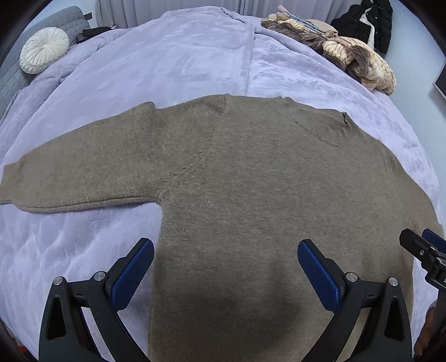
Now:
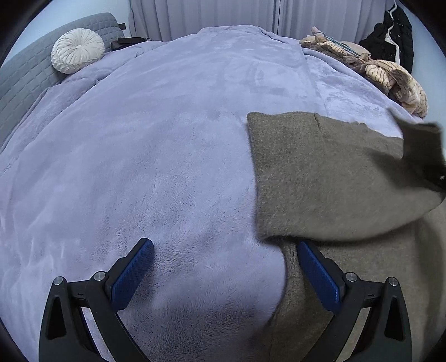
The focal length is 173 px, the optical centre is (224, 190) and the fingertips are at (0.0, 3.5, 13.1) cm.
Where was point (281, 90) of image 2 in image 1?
[205, 75]
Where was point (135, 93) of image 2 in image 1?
[85, 97]
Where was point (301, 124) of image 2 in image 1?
[207, 106]
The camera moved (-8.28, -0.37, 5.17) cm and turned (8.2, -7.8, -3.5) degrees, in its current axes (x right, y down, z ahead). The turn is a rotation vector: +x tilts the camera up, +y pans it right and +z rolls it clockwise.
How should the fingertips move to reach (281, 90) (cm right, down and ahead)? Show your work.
Same point in image 1: (205, 75)
Lens distortion: too large to triangulate
Depth by eye ≈ 24.7 cm
Right of the camera ≈ 9.7 cm
Down from the camera ≈ -17.1 cm
From the fingertips = (right, down, depth) − fingertips = (9.7, -17.1, 24.7) − (0.0, 3.5, 13.1) = (9.7, -20.6, 11.6) cm
Between the fingers? no
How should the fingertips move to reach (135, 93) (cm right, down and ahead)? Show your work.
Same point in image 1: (85, 97)
Lens distortion: too large to triangulate
Depth by eye ≈ 21.8 cm
Right of the camera ≈ -14.3 cm
Down from the camera ≈ -15.5 cm
From the fingertips = (right, down, depth) − fingertips = (-14.3, -15.5, 21.8) − (0.0, 3.5, 13.1) = (-14.3, -19.0, 8.7) cm
Between the fingers? no
